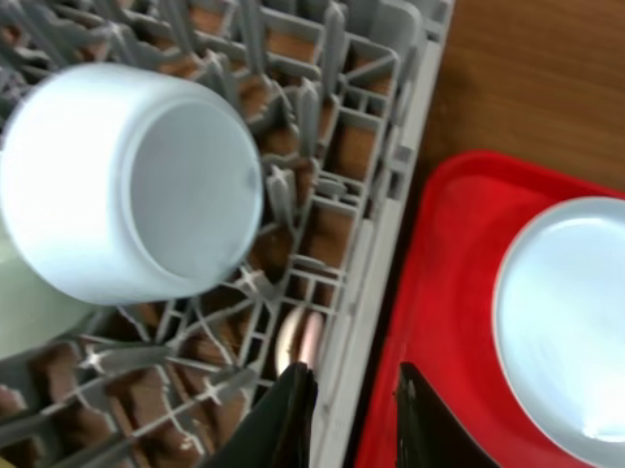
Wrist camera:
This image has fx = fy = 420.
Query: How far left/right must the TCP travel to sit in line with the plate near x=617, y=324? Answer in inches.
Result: 7.6 inches right
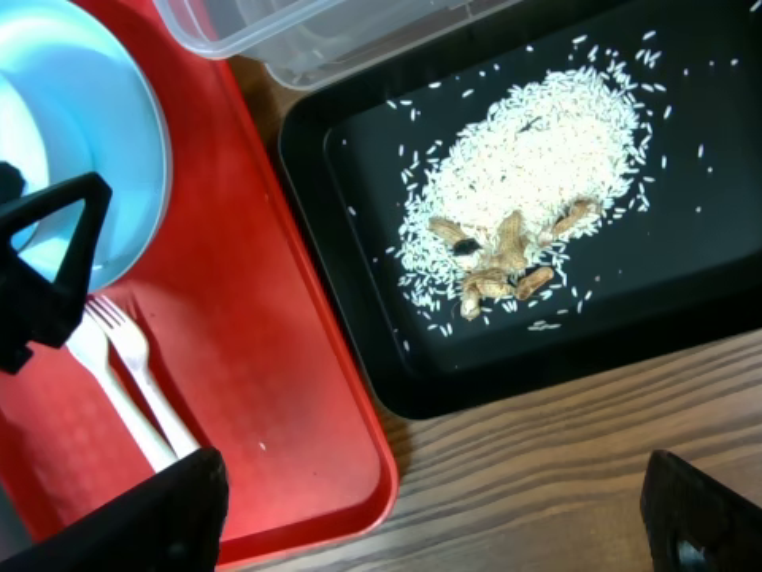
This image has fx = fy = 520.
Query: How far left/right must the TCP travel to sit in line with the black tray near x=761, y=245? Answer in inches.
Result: 7.0 inches right
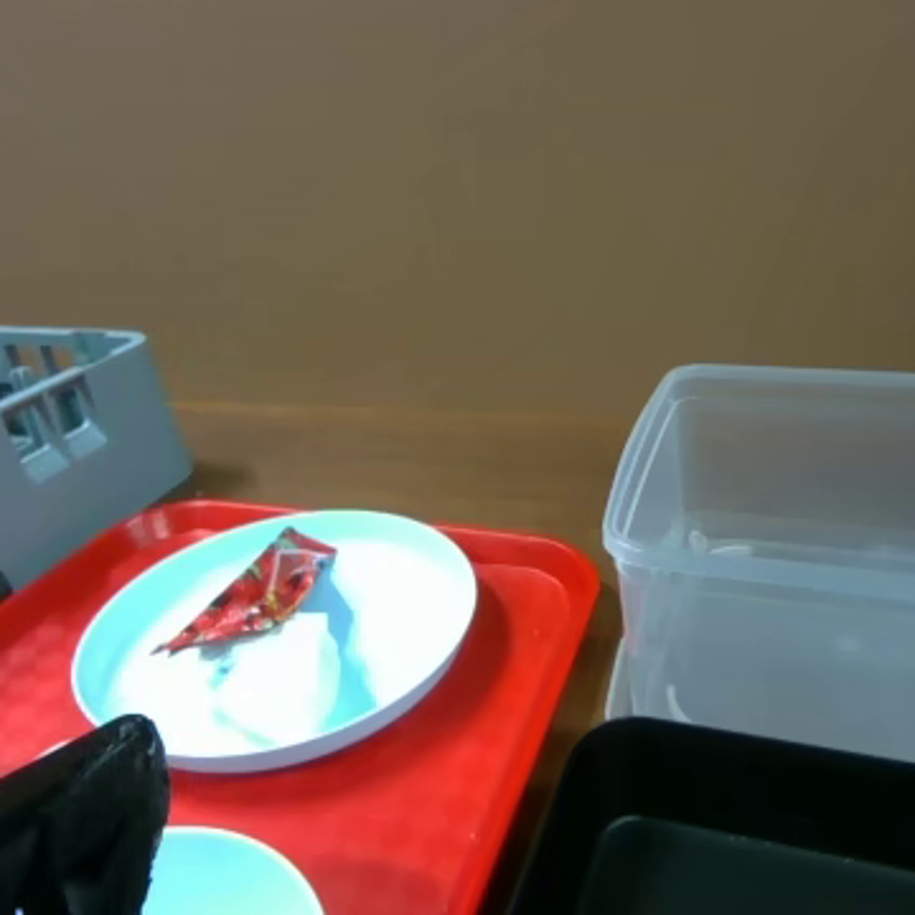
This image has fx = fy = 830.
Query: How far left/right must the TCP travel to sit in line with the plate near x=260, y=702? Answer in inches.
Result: 5.1 inches left
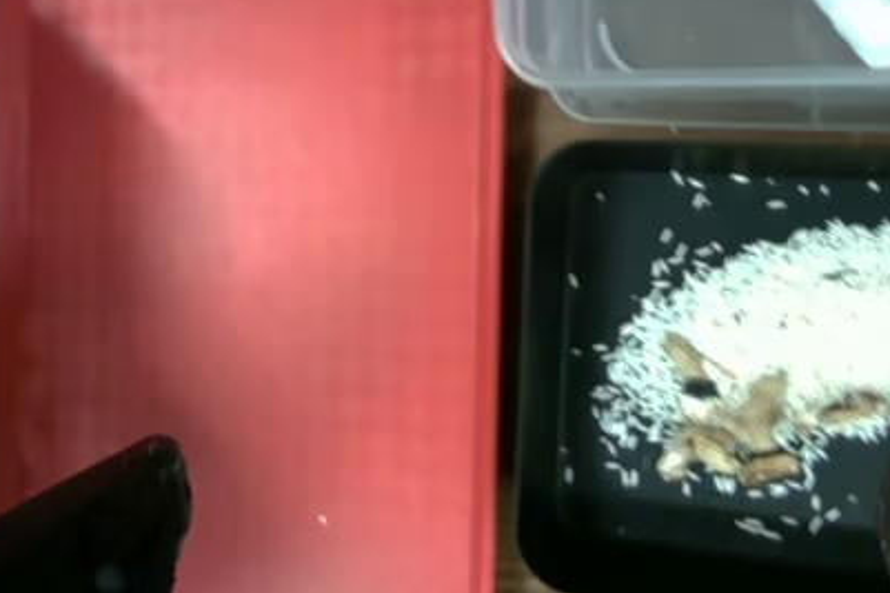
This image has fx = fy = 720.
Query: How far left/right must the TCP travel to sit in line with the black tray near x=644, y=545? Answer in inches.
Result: 1.9 inches right
